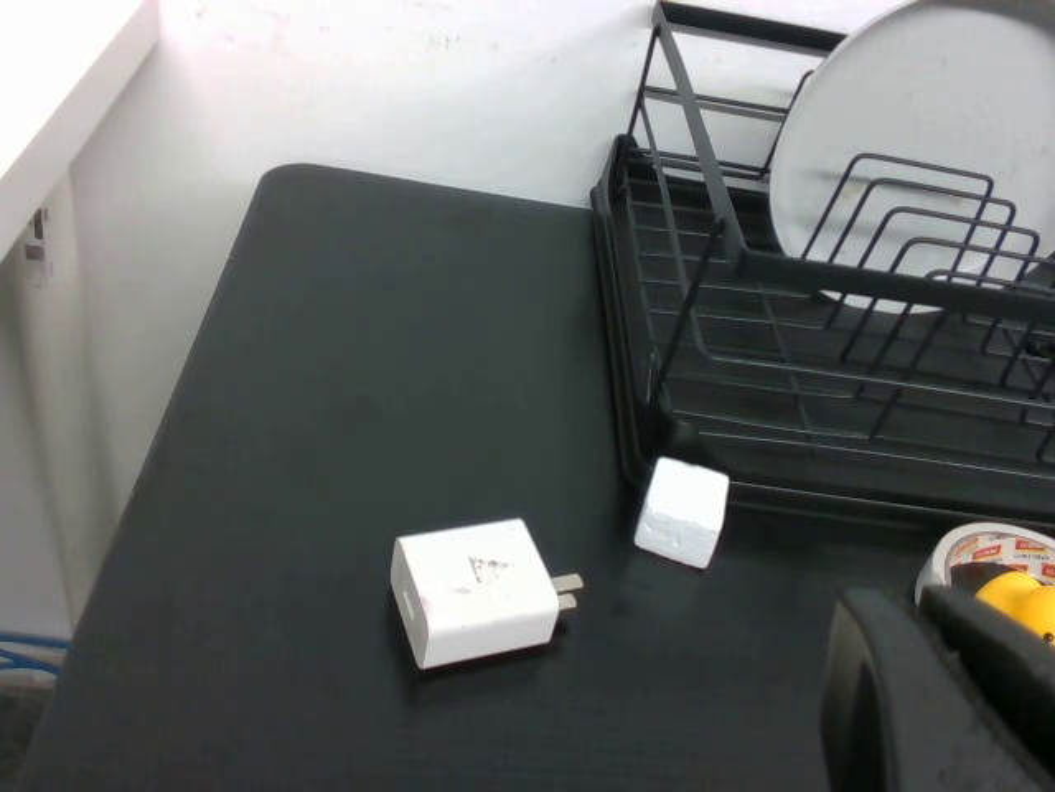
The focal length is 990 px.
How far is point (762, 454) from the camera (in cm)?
48.0
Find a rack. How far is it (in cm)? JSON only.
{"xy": [841, 405], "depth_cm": 53.1}
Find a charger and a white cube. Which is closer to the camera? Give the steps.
Charger: at (478, 594), depth ~ 37.9 cm
White cube: at (683, 512), depth ~ 42.3 cm
Compare the depths: 37.9 < 42.3
Answer: charger
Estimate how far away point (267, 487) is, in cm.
43.9
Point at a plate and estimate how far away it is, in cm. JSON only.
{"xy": [943, 83], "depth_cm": 56.5}
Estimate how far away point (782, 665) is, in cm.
40.8
